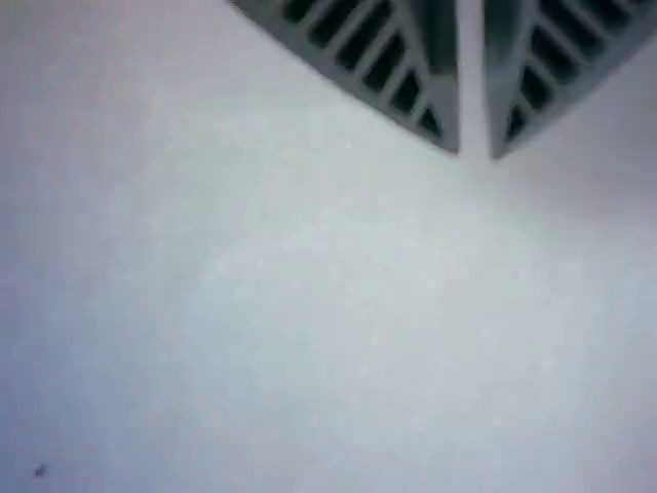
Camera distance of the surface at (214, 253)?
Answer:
5.8 inches
